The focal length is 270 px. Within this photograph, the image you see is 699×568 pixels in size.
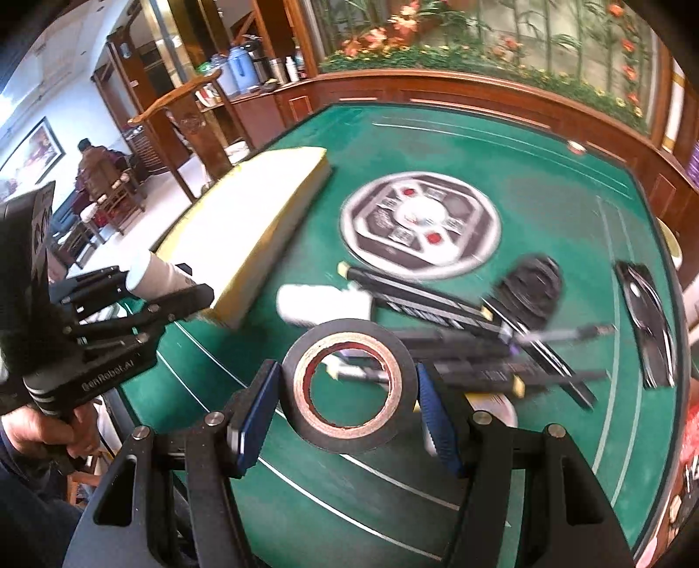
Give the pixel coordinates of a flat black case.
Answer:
(646, 323)

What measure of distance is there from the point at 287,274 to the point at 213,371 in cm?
13.1

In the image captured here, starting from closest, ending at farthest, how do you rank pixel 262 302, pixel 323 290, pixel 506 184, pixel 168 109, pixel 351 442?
pixel 351 442
pixel 323 290
pixel 262 302
pixel 506 184
pixel 168 109

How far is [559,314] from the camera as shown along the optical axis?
199 millimetres

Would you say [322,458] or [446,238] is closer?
[322,458]

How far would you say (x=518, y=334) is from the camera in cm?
18.1

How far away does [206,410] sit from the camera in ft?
0.70

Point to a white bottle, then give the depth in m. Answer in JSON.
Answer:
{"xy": [323, 301], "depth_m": 0.223}

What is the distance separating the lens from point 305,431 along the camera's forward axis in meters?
0.10

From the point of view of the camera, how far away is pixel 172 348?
262 mm

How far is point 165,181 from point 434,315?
3.91 meters

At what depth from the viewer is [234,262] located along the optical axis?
256mm

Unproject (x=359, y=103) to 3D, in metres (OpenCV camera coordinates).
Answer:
(0.030, -0.520, 0.600)

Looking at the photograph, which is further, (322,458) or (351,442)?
(322,458)

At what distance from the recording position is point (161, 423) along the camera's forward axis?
0.21 metres

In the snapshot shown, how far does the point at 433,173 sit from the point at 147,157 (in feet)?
14.48

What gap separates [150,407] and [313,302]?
0.23 m

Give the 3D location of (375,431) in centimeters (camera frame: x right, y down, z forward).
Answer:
(1.1, 5.7, 10.0)

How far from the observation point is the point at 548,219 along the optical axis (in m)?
0.27
